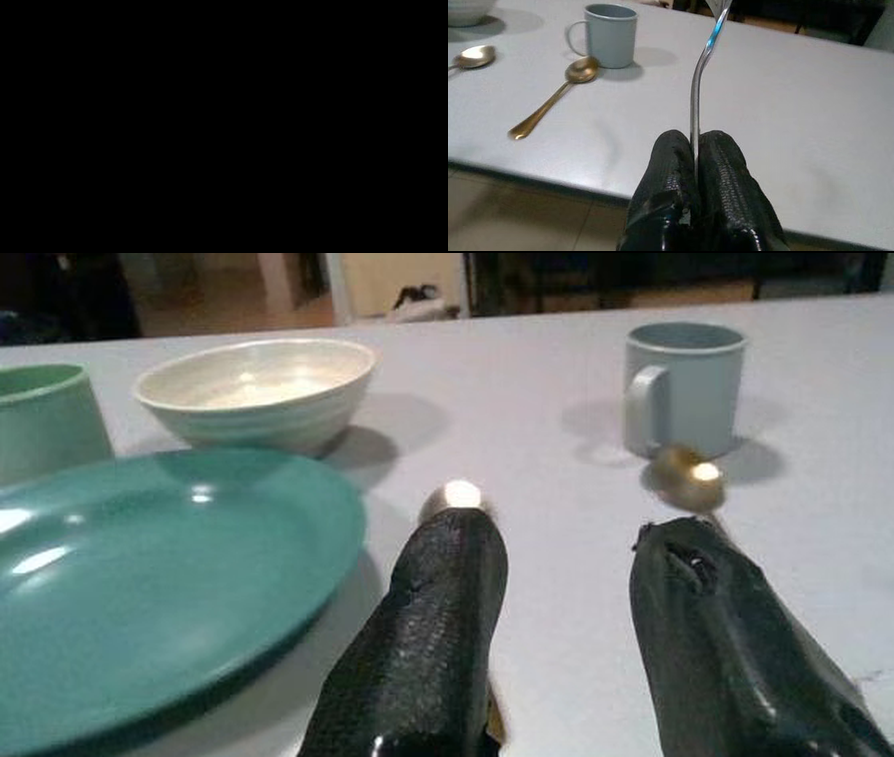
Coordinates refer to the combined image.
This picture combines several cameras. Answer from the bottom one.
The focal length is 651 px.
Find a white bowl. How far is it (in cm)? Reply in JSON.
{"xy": [256, 390], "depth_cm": 49.6}
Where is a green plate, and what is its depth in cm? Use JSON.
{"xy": [142, 584], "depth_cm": 31.4}
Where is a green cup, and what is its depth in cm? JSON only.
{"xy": [39, 421], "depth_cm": 36.5}
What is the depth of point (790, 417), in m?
0.489
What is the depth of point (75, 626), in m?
0.287
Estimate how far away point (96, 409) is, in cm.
39.1
